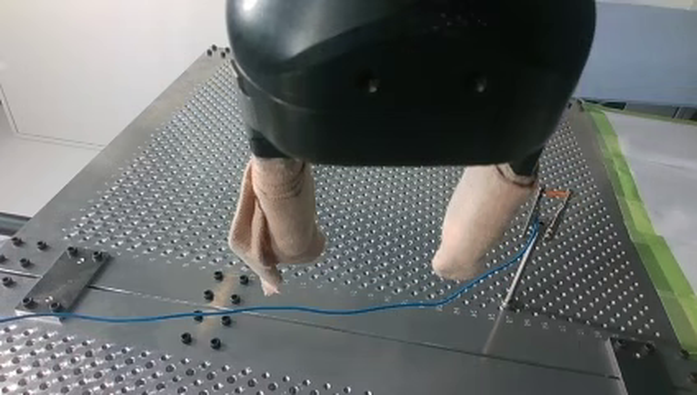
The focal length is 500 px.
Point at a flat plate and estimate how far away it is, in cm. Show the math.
Location: (61, 278)
Endpoints: (40, 311), (93, 250)
Apparent size = √((93 - 40)² + (311 - 250)²) = 81 px
True size ≈ 9.1 cm
Depth = focal length · true size / apparent size = 500 · 9.1 / 81 = 56.2 cm
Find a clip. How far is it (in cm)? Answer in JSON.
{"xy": [561, 208], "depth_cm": 49.9}
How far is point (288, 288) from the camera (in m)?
0.573
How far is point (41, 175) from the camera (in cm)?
179.4
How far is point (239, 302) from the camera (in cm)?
55.0
